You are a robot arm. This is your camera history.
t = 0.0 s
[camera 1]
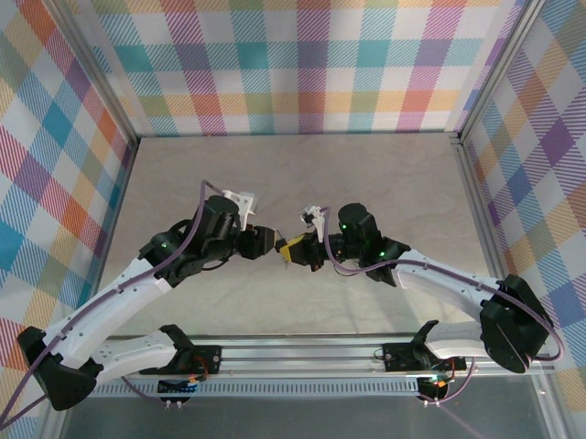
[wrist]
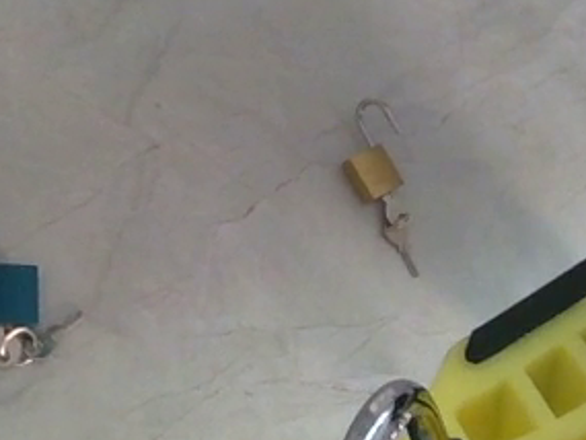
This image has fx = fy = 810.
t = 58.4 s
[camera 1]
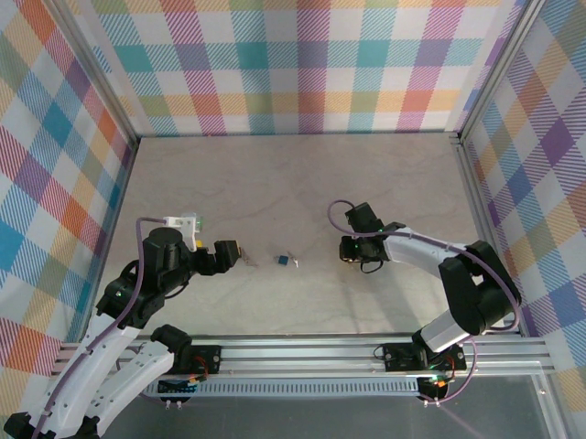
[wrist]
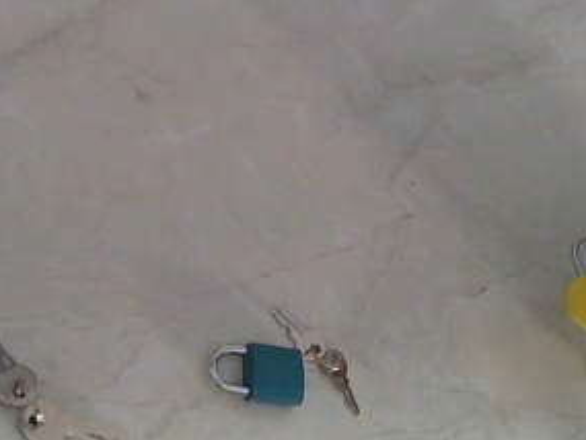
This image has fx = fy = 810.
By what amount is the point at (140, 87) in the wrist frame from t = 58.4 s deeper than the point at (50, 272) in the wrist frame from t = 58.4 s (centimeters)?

6.2

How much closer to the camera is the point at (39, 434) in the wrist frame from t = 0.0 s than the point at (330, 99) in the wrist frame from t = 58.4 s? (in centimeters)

13.5

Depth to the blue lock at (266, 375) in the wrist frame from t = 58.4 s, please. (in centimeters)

33.9

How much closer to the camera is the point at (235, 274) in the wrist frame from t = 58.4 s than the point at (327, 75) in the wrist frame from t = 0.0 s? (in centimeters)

6.7

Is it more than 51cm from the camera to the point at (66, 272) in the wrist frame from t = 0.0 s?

no

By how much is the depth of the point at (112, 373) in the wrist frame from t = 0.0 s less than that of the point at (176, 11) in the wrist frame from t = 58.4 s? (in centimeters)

8.7

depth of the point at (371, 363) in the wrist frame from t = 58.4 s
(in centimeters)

38.2

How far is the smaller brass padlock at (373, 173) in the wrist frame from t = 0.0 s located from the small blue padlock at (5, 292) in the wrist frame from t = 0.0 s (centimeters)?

19.3

